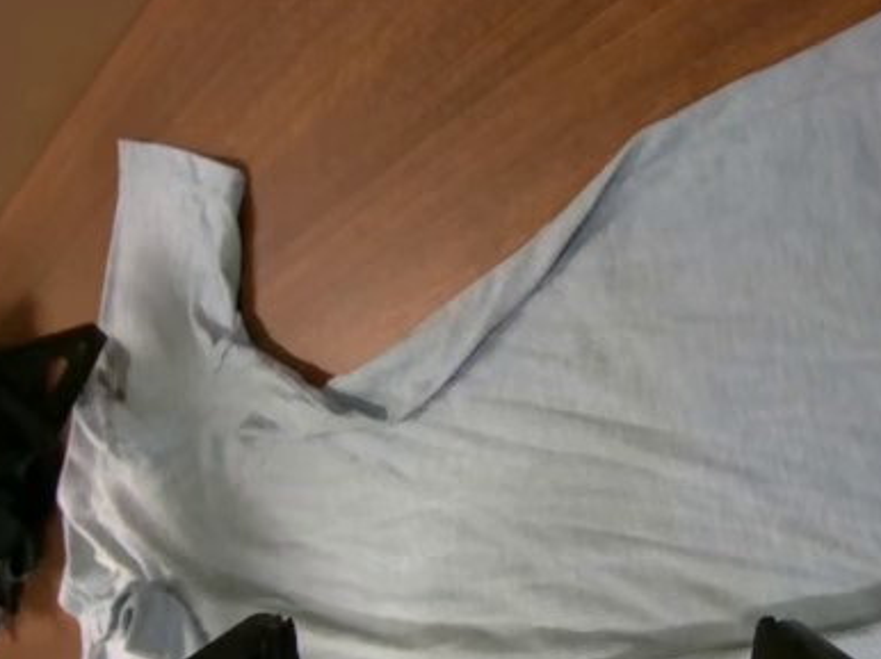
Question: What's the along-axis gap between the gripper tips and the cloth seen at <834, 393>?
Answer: 15.2 centimetres

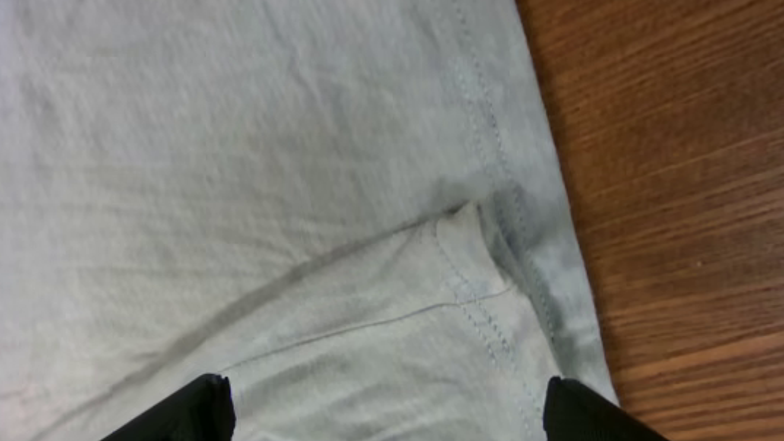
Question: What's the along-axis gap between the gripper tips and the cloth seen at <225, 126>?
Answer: 9.9 centimetres

